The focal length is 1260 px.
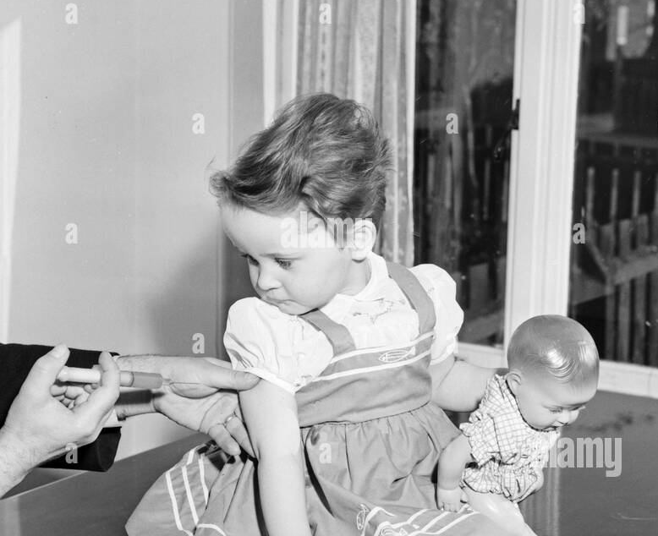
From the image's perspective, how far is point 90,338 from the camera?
5294mm

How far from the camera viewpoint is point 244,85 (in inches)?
212

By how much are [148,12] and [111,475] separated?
334 centimetres

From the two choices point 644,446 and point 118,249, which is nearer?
point 644,446

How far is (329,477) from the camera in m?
1.81

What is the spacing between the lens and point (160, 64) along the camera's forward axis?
532cm

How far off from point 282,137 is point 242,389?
1.22ft

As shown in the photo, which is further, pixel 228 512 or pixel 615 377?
pixel 615 377

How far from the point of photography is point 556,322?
1822mm

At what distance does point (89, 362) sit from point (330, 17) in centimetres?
338

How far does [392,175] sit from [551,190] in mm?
668

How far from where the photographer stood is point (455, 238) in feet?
18.4

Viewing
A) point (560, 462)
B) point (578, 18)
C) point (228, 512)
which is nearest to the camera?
point (228, 512)

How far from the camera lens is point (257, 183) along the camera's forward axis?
1809 millimetres

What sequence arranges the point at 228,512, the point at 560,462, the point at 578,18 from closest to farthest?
the point at 228,512 < the point at 560,462 < the point at 578,18

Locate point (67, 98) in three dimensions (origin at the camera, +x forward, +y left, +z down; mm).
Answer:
(5025, 1046, -678)

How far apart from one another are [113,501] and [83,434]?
0.45 metres

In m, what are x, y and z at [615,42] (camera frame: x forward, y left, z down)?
(5.19, -1.18, -0.93)

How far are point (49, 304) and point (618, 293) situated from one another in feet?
7.82

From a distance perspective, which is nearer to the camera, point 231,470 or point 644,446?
point 231,470

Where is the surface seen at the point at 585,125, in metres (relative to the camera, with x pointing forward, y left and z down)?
(5.27, -1.07, -0.60)

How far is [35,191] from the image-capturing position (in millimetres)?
4909

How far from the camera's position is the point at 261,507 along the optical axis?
1.75 metres
